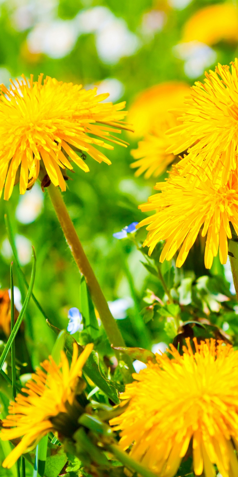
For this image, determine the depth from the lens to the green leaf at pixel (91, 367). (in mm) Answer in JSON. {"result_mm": 228}
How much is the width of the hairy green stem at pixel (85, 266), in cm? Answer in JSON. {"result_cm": 0.4}
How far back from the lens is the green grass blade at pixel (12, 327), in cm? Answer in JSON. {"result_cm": 22.9}
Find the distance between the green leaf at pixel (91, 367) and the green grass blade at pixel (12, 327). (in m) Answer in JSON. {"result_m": 0.027}
